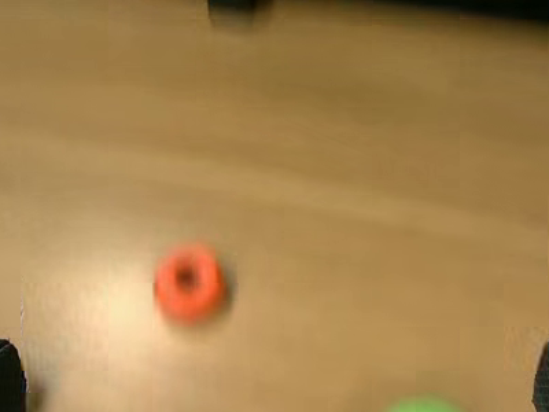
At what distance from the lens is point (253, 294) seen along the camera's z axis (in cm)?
33.0

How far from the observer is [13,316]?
32.6cm

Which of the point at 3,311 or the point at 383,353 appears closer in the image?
the point at 383,353

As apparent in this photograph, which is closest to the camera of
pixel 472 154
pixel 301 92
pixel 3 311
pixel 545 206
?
pixel 3 311

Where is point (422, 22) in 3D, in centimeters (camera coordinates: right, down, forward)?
(13.8, -17.1, 48.6)

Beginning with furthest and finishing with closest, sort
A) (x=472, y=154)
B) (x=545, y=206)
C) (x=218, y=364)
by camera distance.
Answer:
(x=472, y=154) → (x=545, y=206) → (x=218, y=364)

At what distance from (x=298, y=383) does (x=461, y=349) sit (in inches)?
3.73

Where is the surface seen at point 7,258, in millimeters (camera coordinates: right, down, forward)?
(-175, 35, 350)

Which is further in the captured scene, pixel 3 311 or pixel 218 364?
pixel 3 311

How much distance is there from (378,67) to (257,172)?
0.499 ft

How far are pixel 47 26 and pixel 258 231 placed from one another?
316 millimetres

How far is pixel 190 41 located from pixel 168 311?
0.27 m

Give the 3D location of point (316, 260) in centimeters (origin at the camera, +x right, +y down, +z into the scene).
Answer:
(2.7, 3.4, 34.3)

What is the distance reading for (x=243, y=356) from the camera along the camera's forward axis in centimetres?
30.8

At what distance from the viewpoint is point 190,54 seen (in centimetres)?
46.9

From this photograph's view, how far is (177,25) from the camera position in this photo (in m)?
0.49

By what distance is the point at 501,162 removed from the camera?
38.5cm

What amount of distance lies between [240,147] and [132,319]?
0.15m

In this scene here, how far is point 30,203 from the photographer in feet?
1.24

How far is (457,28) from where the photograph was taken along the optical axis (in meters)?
0.48

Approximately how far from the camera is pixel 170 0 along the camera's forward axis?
52.0 cm

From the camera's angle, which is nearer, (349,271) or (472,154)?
(349,271)

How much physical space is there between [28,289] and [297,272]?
0.557 feet
